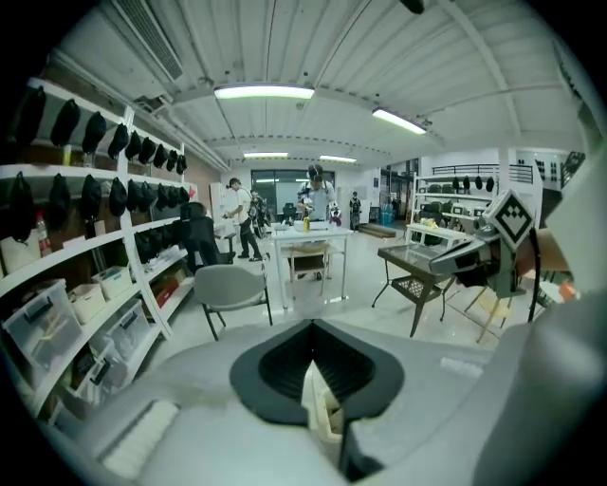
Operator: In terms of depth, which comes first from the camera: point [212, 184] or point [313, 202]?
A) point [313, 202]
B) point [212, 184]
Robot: A
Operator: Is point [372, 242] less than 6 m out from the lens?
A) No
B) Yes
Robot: B
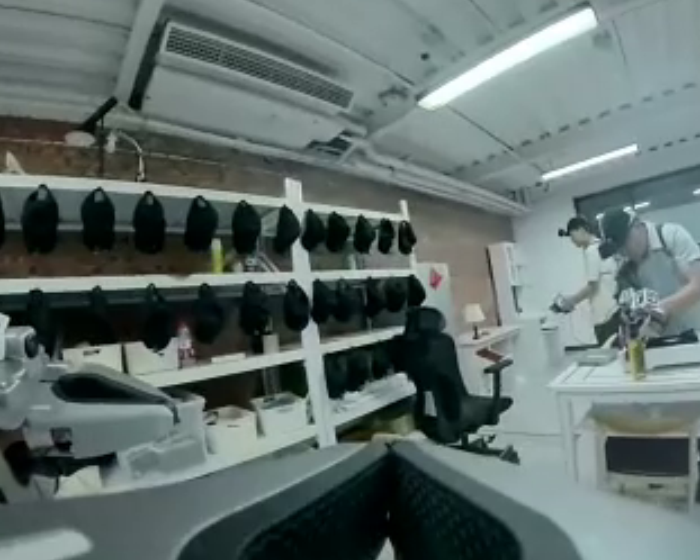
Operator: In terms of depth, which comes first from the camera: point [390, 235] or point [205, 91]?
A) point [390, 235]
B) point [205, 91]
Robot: B
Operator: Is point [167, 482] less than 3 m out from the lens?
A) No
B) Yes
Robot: B
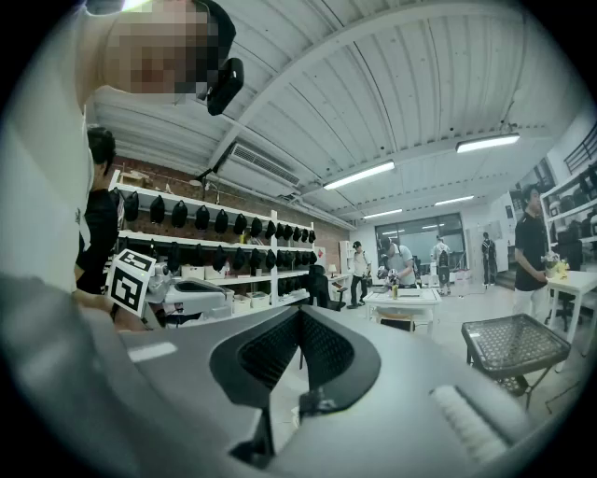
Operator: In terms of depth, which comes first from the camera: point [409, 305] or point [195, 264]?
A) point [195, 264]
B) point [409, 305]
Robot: B
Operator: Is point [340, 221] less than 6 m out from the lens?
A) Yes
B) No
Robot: A
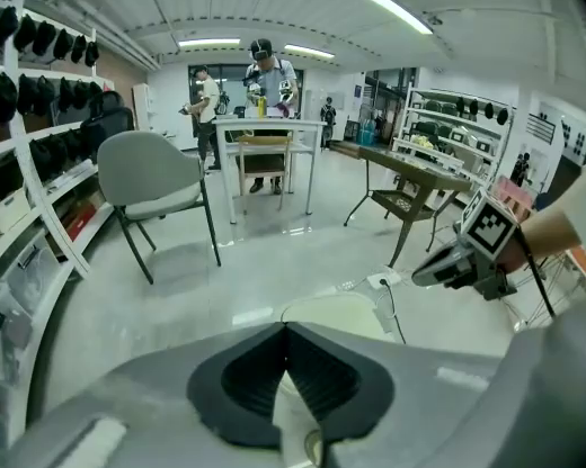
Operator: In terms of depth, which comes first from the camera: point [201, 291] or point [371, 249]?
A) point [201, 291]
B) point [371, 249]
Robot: A
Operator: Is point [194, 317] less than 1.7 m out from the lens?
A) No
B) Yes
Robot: B
